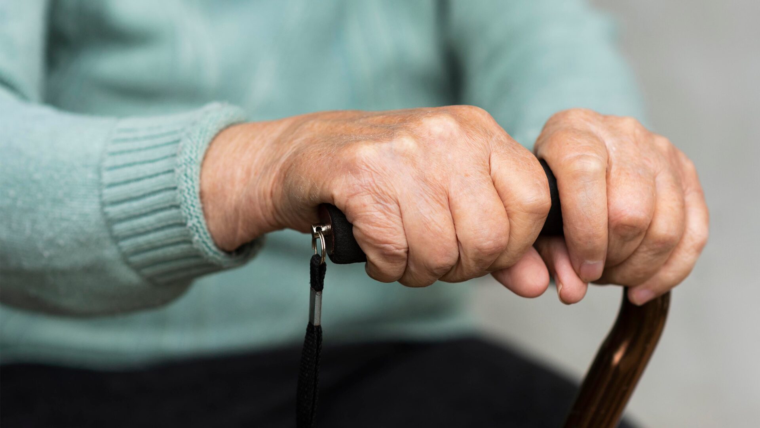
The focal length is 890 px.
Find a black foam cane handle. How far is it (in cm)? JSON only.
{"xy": [354, 253], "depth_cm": 38.3}
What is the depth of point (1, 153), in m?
0.46
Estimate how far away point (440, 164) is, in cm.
37.6
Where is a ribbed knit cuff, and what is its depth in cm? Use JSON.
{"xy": [165, 193], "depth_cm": 44.2}
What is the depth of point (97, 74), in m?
0.58
